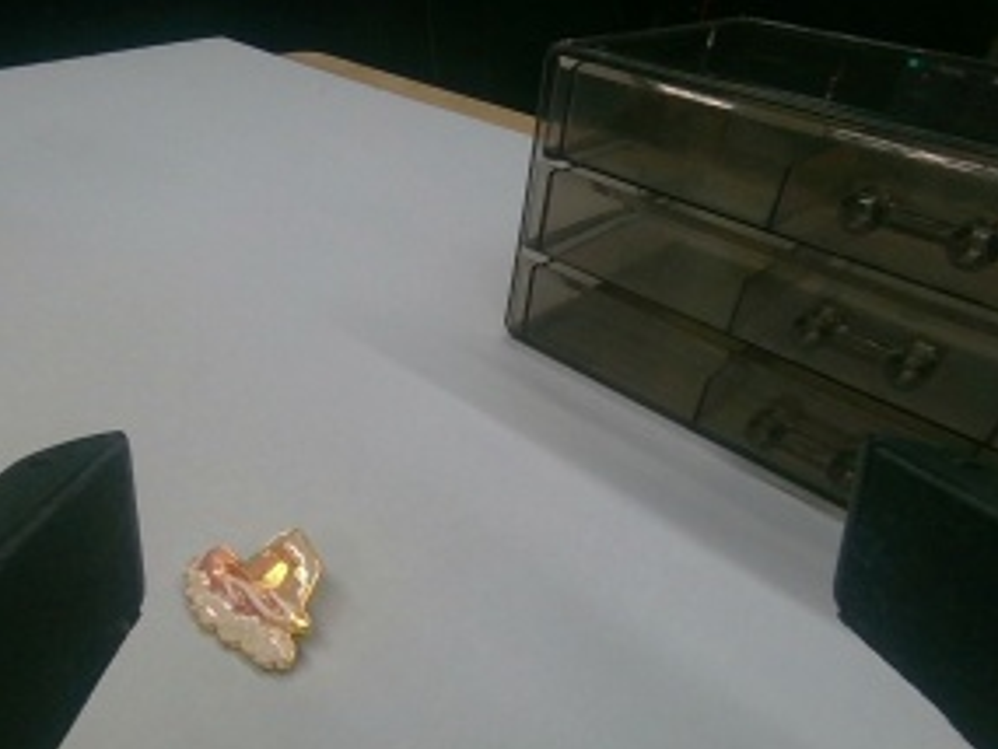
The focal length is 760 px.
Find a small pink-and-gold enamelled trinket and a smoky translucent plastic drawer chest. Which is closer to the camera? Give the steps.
Small pink-and-gold enamelled trinket: at (260, 600), depth ≈ 17.6 cm
Smoky translucent plastic drawer chest: at (866, 278), depth ≈ 19.6 cm
Depths: 17.6 < 19.6
Closer to the camera: small pink-and-gold enamelled trinket
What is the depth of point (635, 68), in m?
0.220
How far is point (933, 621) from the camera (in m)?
0.077
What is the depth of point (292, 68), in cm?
61.2
